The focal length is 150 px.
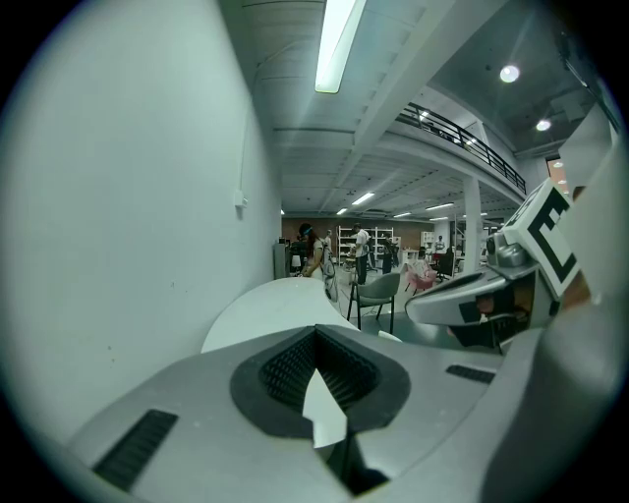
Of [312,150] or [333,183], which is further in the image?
[333,183]

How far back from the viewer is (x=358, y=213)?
5.077 m

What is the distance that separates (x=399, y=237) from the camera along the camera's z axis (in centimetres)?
489.9

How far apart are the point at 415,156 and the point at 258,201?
232.1 centimetres

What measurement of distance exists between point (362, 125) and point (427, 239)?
4.783 m

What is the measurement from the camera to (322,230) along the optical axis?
5186 mm

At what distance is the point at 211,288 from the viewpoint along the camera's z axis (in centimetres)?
55.9

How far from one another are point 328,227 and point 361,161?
280.3 cm

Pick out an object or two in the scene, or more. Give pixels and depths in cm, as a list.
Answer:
- table [266, 306]: 74.2 cm

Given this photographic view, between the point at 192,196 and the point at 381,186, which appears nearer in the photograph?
the point at 192,196

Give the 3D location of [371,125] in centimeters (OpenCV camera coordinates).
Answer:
(63.8, -139.0, 125.8)

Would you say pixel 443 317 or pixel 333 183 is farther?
pixel 333 183

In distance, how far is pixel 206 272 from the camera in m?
0.531

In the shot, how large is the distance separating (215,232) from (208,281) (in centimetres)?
22.1

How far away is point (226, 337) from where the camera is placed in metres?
0.455

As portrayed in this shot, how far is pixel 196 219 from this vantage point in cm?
45.7

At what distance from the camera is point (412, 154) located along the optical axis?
1.722 metres

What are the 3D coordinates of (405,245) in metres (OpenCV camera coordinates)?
(3.367, -0.291, 4.928)
